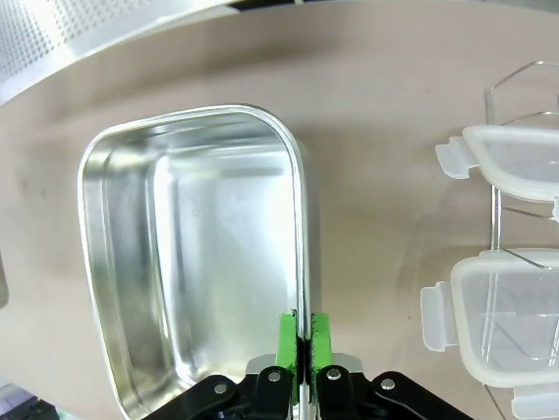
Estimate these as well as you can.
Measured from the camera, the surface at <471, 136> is 7.6 in away.
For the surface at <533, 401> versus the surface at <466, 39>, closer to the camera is the surface at <533, 401>.
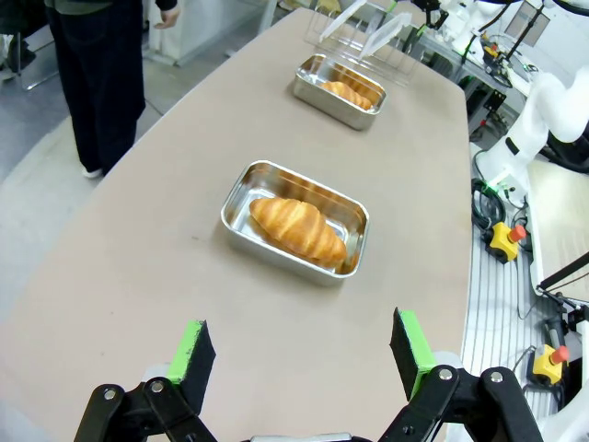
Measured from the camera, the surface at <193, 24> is 75.9 in away.
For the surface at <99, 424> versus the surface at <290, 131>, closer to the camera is the surface at <99, 424>.
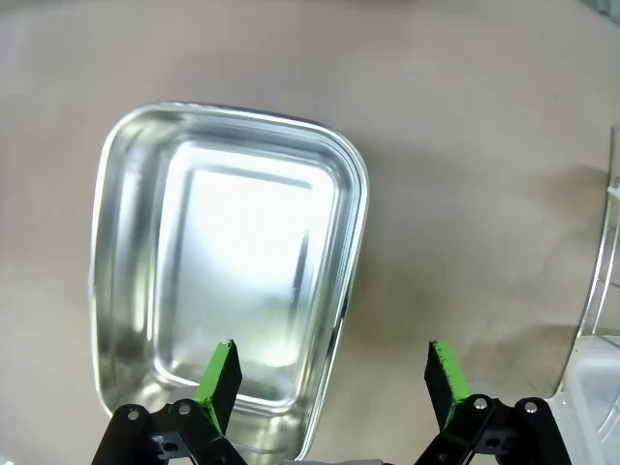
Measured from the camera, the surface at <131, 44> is 7.5 in away.
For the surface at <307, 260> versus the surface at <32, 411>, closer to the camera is the surface at <307, 260>.
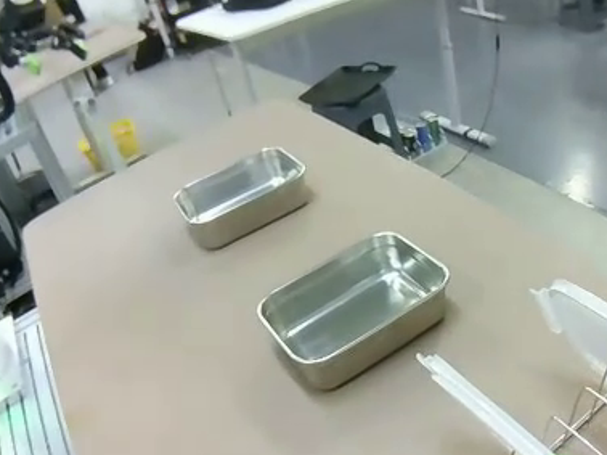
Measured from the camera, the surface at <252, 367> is 24.0 in away.
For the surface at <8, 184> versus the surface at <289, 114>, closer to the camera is the surface at <289, 114>.
